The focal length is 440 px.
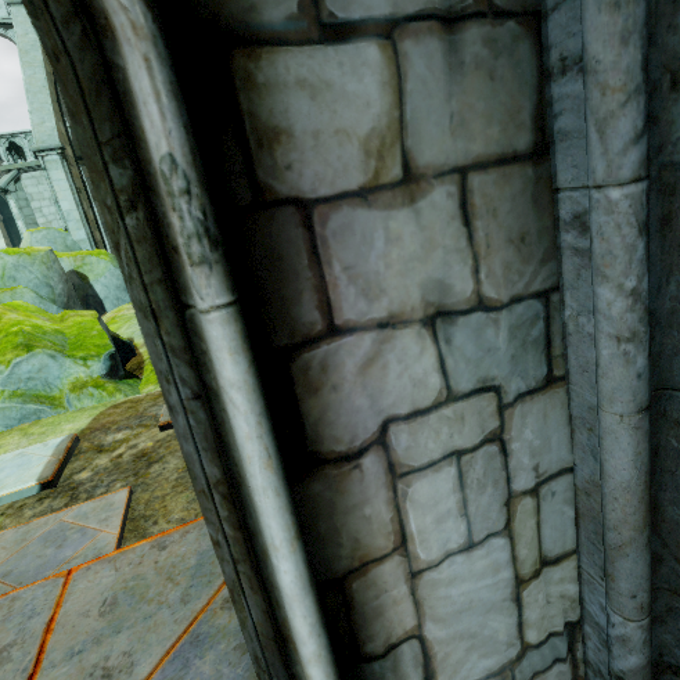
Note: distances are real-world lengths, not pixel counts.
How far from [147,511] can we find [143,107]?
14.2ft

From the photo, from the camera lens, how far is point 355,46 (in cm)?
60

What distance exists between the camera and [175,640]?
2663mm

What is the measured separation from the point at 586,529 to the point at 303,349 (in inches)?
35.9

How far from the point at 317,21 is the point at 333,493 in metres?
0.74

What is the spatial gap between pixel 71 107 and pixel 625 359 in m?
0.99

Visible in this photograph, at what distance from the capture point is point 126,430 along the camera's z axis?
591 centimetres

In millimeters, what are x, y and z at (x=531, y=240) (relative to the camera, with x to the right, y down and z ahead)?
(350, -183, 776)

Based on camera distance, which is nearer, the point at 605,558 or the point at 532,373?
the point at 532,373

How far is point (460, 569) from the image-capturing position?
94 centimetres

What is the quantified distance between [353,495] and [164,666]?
2.43 m

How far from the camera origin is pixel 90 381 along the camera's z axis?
7.63 m

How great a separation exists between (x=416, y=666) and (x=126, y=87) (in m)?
1.17

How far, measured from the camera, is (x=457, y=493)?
88 centimetres

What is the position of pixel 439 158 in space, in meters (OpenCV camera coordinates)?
(0.16, -0.29, 0.68)

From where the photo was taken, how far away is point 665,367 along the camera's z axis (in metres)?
0.87

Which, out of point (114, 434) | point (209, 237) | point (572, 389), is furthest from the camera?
point (114, 434)

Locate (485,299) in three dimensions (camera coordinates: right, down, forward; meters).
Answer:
(0.26, -0.07, 0.78)

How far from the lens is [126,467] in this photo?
4984 mm

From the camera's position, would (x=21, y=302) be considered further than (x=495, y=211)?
Yes

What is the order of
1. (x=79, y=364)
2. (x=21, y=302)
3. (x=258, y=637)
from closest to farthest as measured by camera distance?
(x=258, y=637)
(x=79, y=364)
(x=21, y=302)

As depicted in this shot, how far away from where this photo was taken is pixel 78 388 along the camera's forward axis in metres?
7.51
